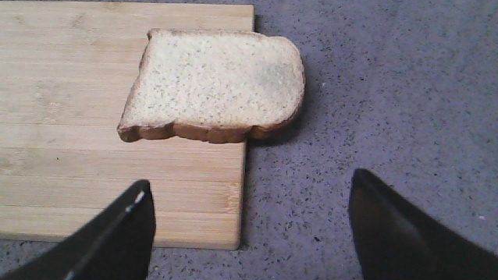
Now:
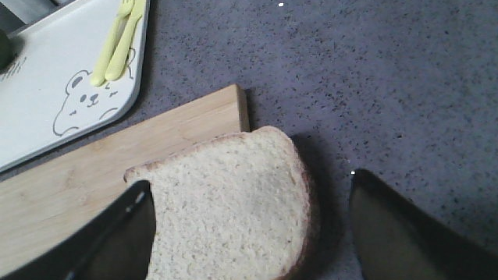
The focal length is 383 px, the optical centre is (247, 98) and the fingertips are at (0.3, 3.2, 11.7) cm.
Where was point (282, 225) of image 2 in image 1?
[280, 97]
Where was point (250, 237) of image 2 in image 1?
[255, 97]
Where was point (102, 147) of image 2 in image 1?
[116, 9]
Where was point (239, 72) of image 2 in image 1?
[251, 1]
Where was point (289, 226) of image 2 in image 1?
[285, 99]
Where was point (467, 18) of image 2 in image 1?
[424, 26]
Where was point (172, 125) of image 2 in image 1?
[190, 14]
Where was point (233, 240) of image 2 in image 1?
[242, 96]
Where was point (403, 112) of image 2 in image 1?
[368, 66]
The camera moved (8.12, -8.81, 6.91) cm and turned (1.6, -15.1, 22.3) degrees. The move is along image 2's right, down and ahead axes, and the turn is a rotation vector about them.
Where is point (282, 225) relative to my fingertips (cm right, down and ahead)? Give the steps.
Match in image 1: (280, 97)
Lens distortion: small
With the camera's turn undone = (280, 97) rotated by (-1.6, 15.1, -22.3) degrees = (383, 74)
Parallax in y = 74 - 225 = -151 px
Pixels from centre = 74 - 98 = -24 px
Depth = (focal length × move down - pixels from centre × move ahead) / parallax = (383 × (-8.81) - (-24) × 6.91) / (-151) = (-3374.23 - (-165.84)) / (-151) = -3208.39 / (-151) = 21.2 cm
Right of the camera = (x - centre x) × depth / focal length = (282 - 247) × 21.2 / 383 = 1.9 cm
Down from the camera = (y - centre y) × depth / focal length = (225 - 98) × 21.2 / 383 = 7.0 cm
Offset = (right, down, depth) - fingertips = (1.9, 7.0, 21.2) - (0.3, 3.2, 11.7) = (1.6, 3.8, 9.5) cm
Between the fingers? no
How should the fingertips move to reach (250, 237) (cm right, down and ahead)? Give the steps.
Match in image 1: (255, 97)
Lens distortion: small
With the camera's turn undone = (255, 97) rotated by (-1.6, 15.1, -22.3) degrees = (357, 85)
Parallax in y = 85 - 237 = -152 px
Pixels from centre = 85 - 98 = -13 px
Depth = (focal length × move down - pixels from centre × move ahead) / parallax = (383 × (-8.81) - (-13) × 6.91) / (-152) = (-3374.23 - (-89.83)) / (-152) = -3284.4 / (-152) = 21.6 cm
Right of the camera = (x - centre x) × depth / focal length = (250 - 247) × 21.6 / 383 = 0.2 cm
Down from the camera = (y - centre y) × depth / focal length = (237 - 98) × 21.6 / 383 = 7.8 cm
Offset = (right, down, depth) - fingertips = (0.2, 7.8, 21.6) - (0.3, 3.2, 11.7) = (-0.1, 4.6, 9.9) cm
Between the fingers? no
